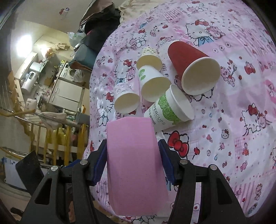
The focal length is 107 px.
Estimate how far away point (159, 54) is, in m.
0.29
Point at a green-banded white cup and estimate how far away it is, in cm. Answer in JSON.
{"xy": [170, 110], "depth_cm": 16.2}
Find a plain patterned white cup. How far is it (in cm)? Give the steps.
Location: (126, 98)
Edges: (114, 98), (139, 97)
Size in the image = √((139 − 114)² + (98 − 97)²) = 25 px
Real size ≈ 6.4 cm
Distance = focal length × real size / size in the image = 107 × 6.4 / 25 = 27.4 cm
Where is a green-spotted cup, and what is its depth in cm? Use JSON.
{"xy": [152, 82], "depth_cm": 21.0}
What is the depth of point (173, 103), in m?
0.15
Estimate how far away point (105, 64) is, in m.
0.49
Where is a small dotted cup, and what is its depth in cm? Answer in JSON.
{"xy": [149, 57], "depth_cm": 24.1}
